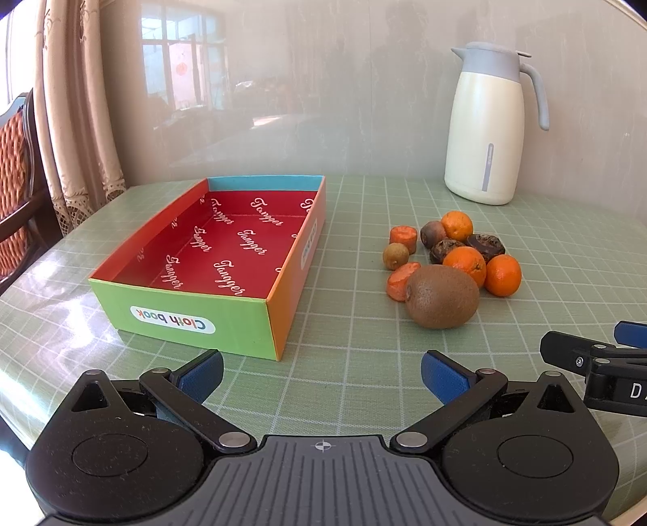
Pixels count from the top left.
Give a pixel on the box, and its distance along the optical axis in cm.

column 194, row 320, 19.3 centimeters

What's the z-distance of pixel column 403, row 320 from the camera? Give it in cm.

Pixel column 403, row 320 is at a depth of 24.2 centimeters.

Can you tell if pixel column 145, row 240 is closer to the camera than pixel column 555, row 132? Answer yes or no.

yes

